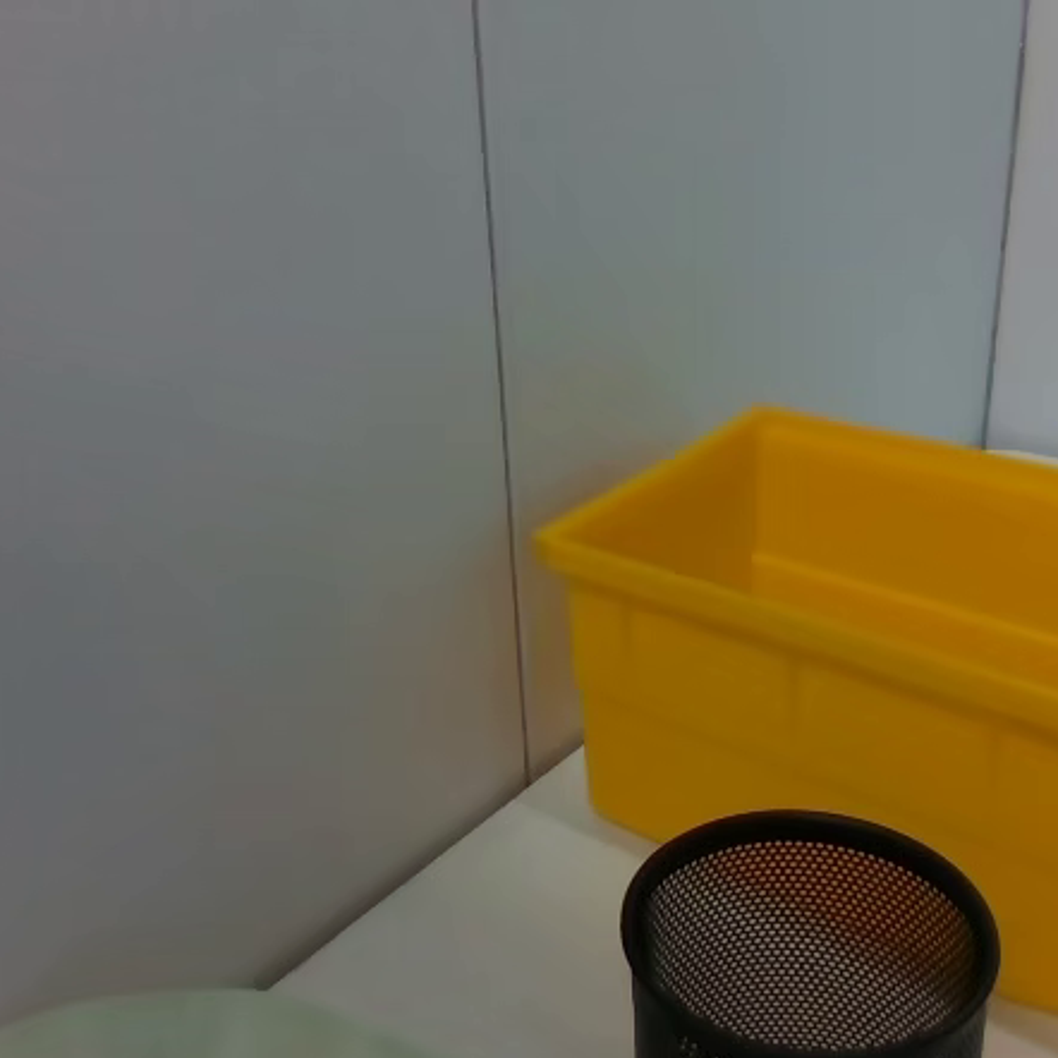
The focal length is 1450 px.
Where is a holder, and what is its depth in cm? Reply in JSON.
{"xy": [810, 982], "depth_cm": 38.5}
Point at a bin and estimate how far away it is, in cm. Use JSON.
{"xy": [906, 695], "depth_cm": 41.0}
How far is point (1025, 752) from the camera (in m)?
0.392
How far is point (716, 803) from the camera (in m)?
0.485
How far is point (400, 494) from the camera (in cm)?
46.4
